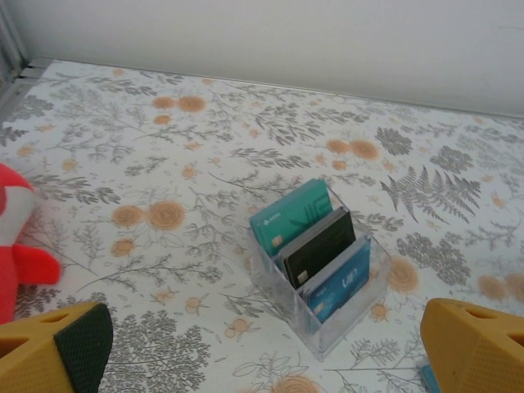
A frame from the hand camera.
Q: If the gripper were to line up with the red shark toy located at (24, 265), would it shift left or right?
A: left
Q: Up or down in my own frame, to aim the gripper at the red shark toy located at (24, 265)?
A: down
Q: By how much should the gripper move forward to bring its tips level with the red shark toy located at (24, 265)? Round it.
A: 0.15 m
